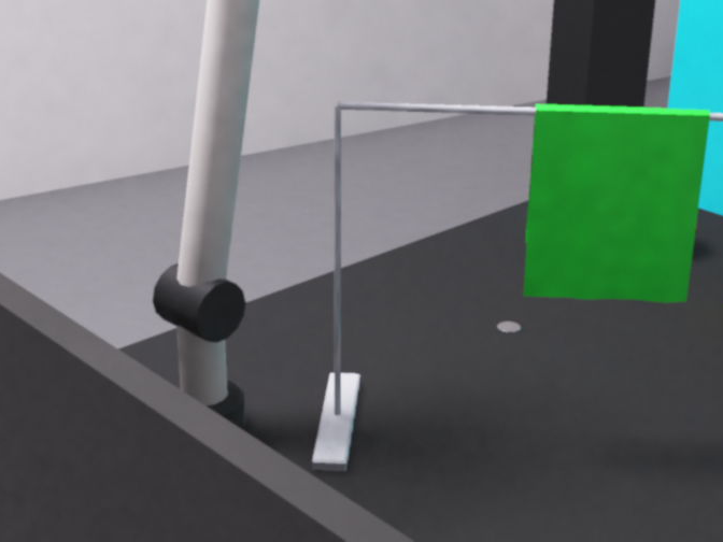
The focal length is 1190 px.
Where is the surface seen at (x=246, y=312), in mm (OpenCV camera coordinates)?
(-129, 47, 1343)

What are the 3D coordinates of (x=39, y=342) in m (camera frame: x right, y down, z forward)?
(-0.173, 0.038, 0.639)

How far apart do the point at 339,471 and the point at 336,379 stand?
0.09 metres

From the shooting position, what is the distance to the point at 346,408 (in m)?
1.13

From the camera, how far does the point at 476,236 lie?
1.55 m

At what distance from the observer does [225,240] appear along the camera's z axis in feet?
3.41

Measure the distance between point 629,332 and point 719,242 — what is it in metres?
0.31

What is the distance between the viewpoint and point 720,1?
175.3 centimetres

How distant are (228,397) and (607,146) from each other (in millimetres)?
411

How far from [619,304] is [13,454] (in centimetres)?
83.1

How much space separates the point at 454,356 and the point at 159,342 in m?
0.32

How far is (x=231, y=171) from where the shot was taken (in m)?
1.02

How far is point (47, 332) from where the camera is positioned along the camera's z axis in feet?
2.08

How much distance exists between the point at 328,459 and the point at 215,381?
127 mm

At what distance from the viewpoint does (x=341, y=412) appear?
3.684ft

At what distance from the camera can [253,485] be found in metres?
0.51

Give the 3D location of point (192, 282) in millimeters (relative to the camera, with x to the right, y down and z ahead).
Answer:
(-148, 10, 1042)

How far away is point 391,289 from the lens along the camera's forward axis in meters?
1.40
